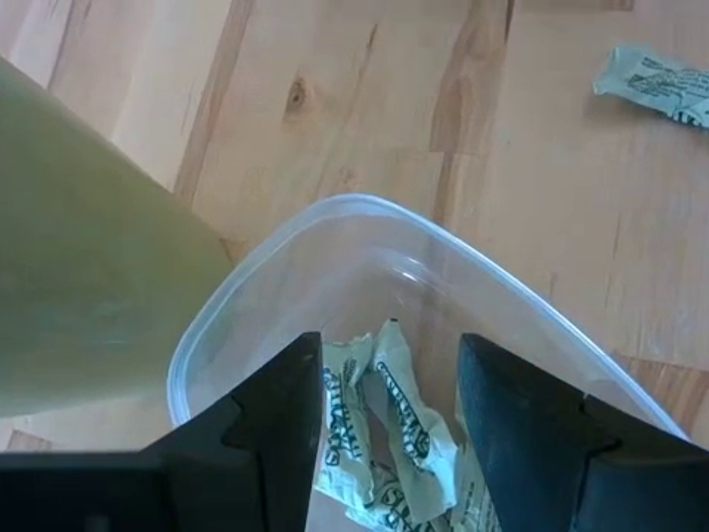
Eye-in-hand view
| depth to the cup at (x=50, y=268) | 0.10 m |
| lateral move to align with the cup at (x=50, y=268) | 0.07 m left |
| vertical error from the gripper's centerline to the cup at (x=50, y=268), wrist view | 0.02 m up |
